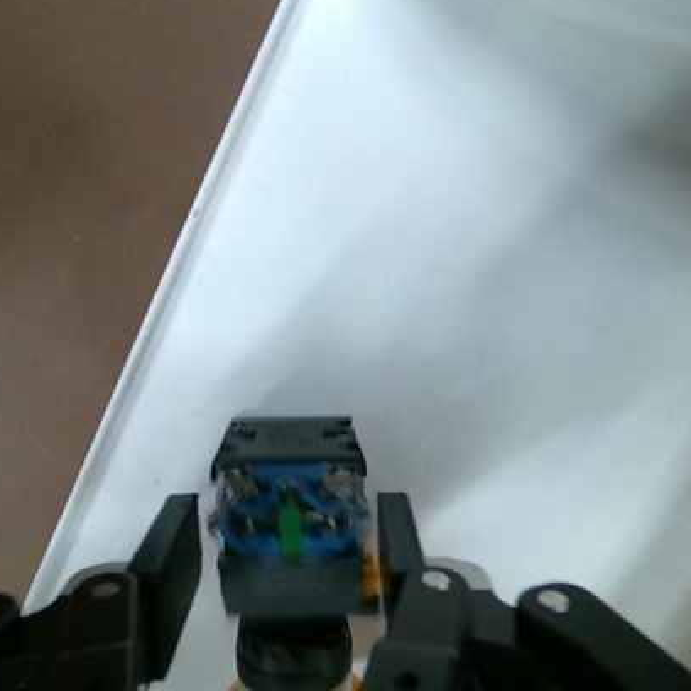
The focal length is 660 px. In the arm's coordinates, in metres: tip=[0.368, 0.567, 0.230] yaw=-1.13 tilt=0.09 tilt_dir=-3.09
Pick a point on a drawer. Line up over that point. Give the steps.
Drawer: pixel (514, 220)
Going straight down, the gripper lands at: (286, 526)
Error right in the image ≈ 0.064 m
Error up in the image ≈ 0.073 m
Image right, in the arm's axes = (cos(yaw), sin(yaw)) = (cos(-1.13), sin(-1.13)) = (0.427, -0.904)
Image up, in the arm's axes = (-sin(yaw), cos(yaw)) = (0.904, 0.427)
Move = error right × image right + error up × image up = 0.064 × (0.427, -0.904) + 0.073 × (0.904, 0.427) = (0.093, -0.027) m
Goal = tip + move = (0.368, 0.567) + (0.093, -0.027) = (0.461, 0.540) m
Length of the move = √(0.093² + (-0.027)²) = 0.097 m
Lined up already (within 0.02 m)? 0.097 ≥ 0.02, so no
